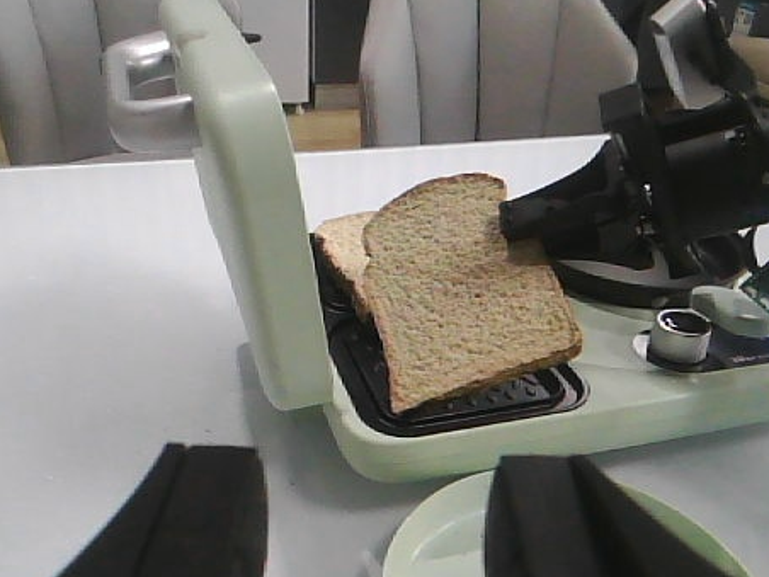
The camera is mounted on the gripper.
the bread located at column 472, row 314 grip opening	9.9 centimeters
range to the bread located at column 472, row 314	45.2 centimeters
